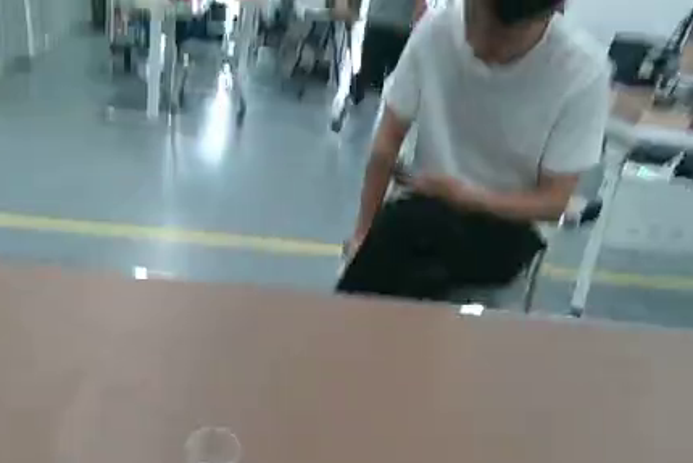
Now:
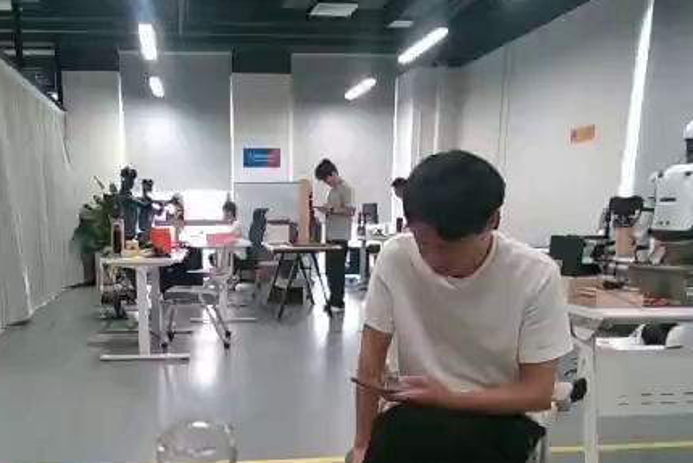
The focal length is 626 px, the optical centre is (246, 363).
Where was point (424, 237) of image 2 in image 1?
[475, 13]
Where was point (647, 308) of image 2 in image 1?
[691, 133]
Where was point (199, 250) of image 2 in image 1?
[223, 7]
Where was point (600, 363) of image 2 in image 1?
[621, 188]
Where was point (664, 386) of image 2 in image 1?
[680, 222]
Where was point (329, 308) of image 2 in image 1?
[358, 91]
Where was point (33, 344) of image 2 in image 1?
[34, 87]
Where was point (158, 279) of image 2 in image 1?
[174, 31]
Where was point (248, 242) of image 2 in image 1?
[279, 2]
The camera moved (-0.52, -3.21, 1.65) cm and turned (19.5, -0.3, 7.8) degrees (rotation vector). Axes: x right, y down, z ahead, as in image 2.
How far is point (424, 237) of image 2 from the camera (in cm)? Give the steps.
In image 1: (475, 13)
Lens distortion: small
With the camera's turn undone = (475, 13) rotated by (-19.5, 0.3, -7.8) degrees = (421, 231)
Shift in y = 231 - 237 = -6 px, too small to triangulate
Depth by eye ≈ 132.8 cm
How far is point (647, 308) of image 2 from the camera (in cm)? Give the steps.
In image 1: (691, 133)
Lens distortion: small
With the camera's turn undone = (691, 133) rotated by (-19.5, 0.3, -7.8) degrees = (643, 302)
Shift in y = 302 - 308 = -6 px, too small to triangulate
Depth by eye ≈ 216.7 cm
